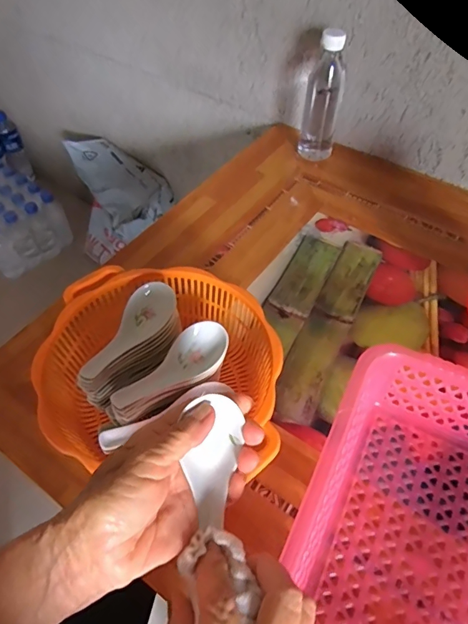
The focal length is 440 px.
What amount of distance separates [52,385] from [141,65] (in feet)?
2.649

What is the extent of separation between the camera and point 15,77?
128.2 centimetres

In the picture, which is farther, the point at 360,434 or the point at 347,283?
the point at 347,283

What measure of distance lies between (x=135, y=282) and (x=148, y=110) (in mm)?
709

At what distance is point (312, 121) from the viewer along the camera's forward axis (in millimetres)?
721

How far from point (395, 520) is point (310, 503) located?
0.373 ft

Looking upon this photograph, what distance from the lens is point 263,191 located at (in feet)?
2.223

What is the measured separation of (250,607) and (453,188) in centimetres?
65.3

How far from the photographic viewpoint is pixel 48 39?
108.9 centimetres

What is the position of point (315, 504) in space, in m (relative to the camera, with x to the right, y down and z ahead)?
(0.062, 0.145, 0.331)

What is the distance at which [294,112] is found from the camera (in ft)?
2.518

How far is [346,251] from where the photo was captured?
0.598 metres

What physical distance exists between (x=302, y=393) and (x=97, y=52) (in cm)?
96.1

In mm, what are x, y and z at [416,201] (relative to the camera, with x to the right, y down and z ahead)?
(277, -168, 665)

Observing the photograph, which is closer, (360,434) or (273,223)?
(360,434)

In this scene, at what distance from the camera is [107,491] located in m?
0.239

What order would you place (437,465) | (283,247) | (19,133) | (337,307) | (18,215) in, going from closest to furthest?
(437,465) → (337,307) → (283,247) → (18,215) → (19,133)

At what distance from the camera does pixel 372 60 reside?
2.094 feet

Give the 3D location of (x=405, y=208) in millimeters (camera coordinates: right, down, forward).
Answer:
(256, -156, 655)

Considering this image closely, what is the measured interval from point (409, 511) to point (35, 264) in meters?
1.213

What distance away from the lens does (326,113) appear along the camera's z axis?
0.678 metres

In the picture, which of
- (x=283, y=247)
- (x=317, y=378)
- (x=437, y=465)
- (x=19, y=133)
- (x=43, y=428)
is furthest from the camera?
(x=19, y=133)

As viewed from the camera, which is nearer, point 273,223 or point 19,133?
point 273,223
